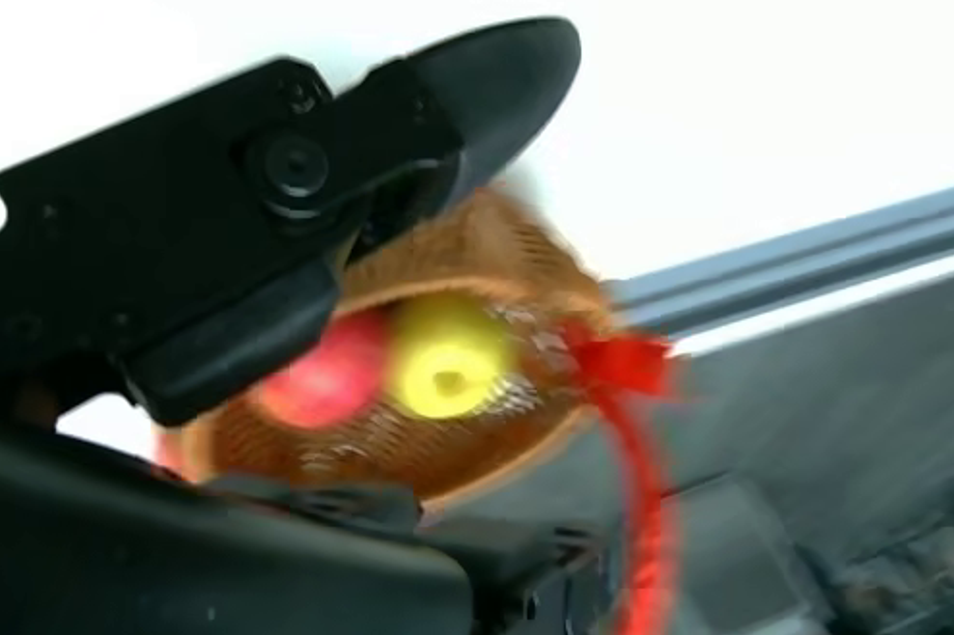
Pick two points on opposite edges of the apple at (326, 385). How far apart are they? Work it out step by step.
Physical size ≈ 6.3 cm
Edges: (281, 422), (388, 335)
Size in pixels = √((388 − 281)² + (422 − 335)²) = 138 px
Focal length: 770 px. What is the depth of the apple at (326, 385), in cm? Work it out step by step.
Distance = focal length × physical size ÷ size in pixels = 770 × 6.3 ÷ 138 = 35.2 cm
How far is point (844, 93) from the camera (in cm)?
38.1
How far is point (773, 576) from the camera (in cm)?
237.7
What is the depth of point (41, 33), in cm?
22.7
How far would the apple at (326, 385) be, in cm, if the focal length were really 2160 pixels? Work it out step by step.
Distance = focal length × physical size ÷ size in pixels = 2160 × 6.3 ÷ 138 = 98.6 cm
